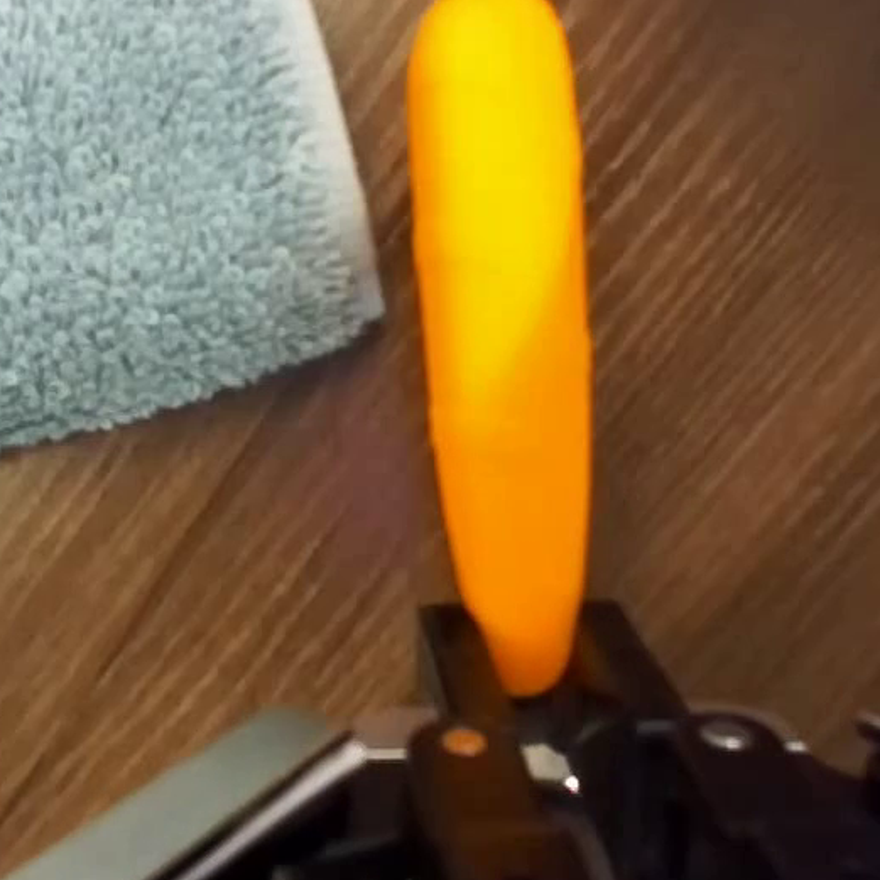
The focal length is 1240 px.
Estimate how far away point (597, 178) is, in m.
0.19
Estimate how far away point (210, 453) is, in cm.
19.1
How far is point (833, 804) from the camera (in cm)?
10.9
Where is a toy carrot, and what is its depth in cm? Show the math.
Location: (502, 284)
Endpoints: (421, 324), (588, 318)
Apparent size = √((588 - 421)² + (324 - 318)²) = 167 px
True size ≈ 2.1 cm
Depth = focal length × true size / apparent size = 1240 × 2.1 / 167 = 15.6 cm
